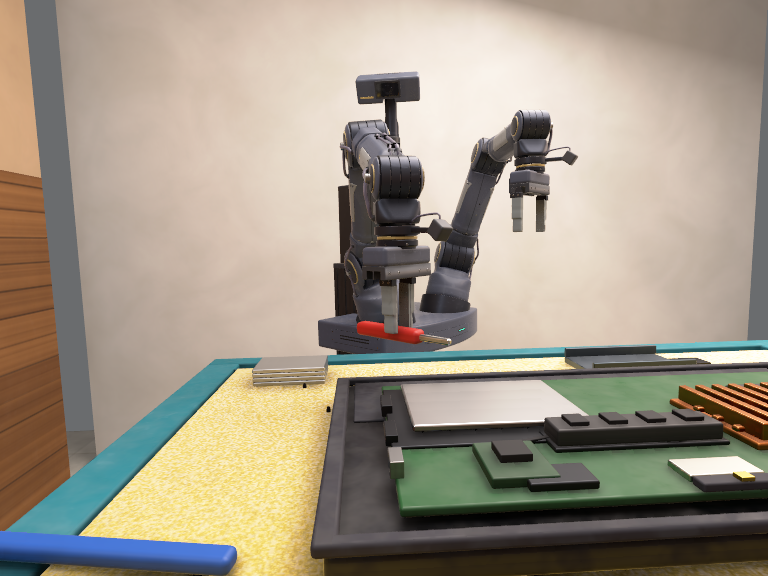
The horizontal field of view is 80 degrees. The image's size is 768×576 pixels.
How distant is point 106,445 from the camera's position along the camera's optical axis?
2.160 meters

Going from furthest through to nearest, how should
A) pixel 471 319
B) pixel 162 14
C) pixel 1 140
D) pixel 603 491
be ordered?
pixel 162 14 → pixel 1 140 → pixel 471 319 → pixel 603 491

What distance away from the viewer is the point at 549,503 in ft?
1.208

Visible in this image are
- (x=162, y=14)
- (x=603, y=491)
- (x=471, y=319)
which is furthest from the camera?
(x=162, y=14)

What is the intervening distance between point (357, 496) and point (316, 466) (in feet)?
0.416

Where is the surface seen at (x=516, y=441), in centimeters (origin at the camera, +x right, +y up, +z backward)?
(12.7, -14.7, -43.6)

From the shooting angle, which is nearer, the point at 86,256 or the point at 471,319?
the point at 471,319

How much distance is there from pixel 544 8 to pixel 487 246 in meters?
1.101

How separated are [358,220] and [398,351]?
1.165 ft

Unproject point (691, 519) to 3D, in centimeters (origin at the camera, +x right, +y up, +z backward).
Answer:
(23.4, -17.6, -34.6)

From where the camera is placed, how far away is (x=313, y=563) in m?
0.364

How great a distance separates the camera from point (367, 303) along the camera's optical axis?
46.29 inches

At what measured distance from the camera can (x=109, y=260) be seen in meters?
2.074

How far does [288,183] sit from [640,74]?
5.611 feet

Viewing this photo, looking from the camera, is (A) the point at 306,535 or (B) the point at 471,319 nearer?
(A) the point at 306,535

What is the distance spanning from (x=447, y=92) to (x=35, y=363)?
1982 mm

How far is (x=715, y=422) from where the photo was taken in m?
0.460

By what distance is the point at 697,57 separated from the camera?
6.970ft

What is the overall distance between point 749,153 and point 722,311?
2.523ft

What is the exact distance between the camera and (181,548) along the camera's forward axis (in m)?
0.362

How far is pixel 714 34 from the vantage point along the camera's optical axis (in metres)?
2.118

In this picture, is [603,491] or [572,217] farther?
[572,217]

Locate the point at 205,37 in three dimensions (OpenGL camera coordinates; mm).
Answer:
(-784, 1100, -2000)
